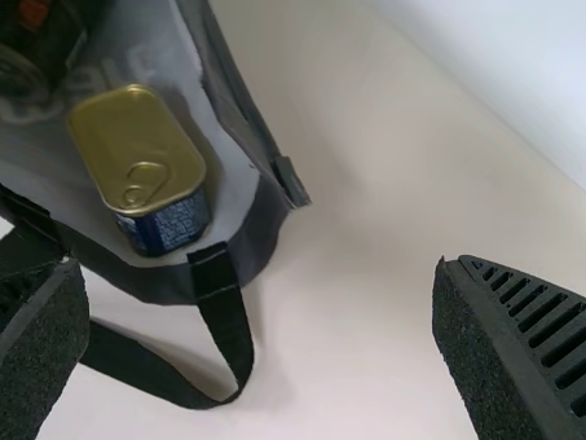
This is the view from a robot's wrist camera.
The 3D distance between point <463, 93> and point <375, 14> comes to 0.10 metres.
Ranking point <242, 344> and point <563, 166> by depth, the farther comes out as point <563, 166>.
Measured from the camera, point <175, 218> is 0.28 metres away.
